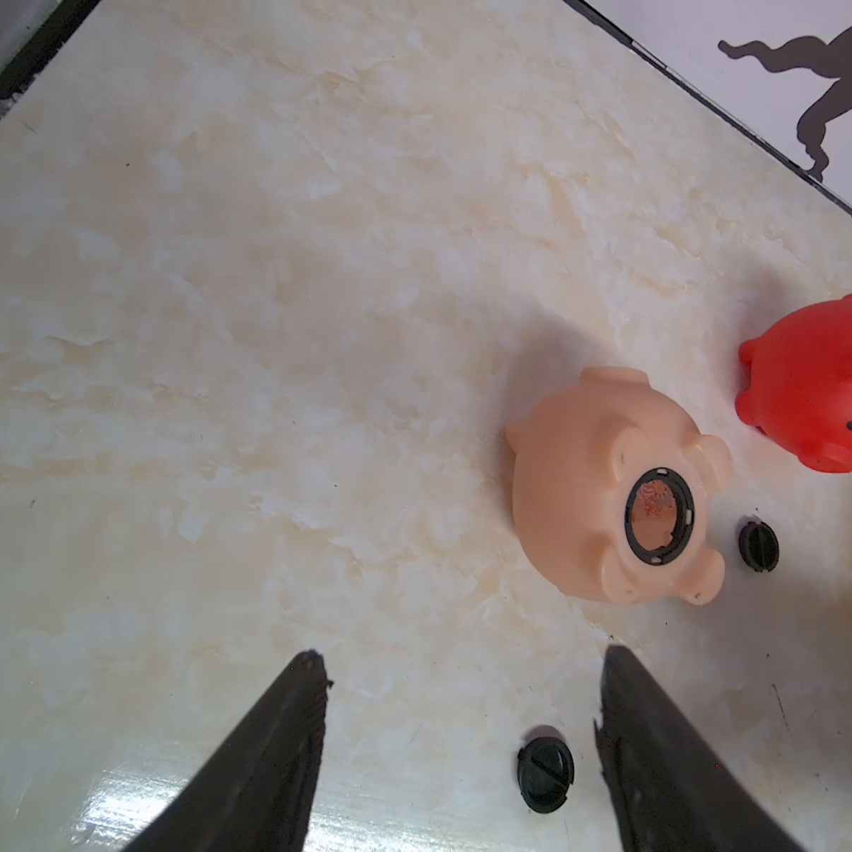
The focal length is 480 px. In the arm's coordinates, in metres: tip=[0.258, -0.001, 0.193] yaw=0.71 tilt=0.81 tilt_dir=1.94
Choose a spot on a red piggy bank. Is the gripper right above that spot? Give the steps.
Red piggy bank: at (838, 400)
Spot straight below the gripper: (347, 599)
Gap right in the image: about 0.305 m
Gap up in the image: about 0.115 m
Image right, in the arm's axes = (cos(yaw), sin(yaw)) = (cos(0.71), sin(0.71)) = (0.758, 0.652)
Image up, in the arm's axes = (-sin(yaw), cos(yaw)) = (-0.652, 0.758)
Move = gap right * image right + gap up * image up = 0.305 * (0.758, 0.652) + 0.115 * (-0.652, 0.758) = (0.156, 0.286) m
New position = tip + move = (0.258, -0.001) + (0.156, 0.286) = (0.414, 0.285) m
Length of the move = sqrt(0.156^2 + 0.286^2) = 0.326 m
Lined up (within 0.02 m)? 0.326 >= 0.02, so no
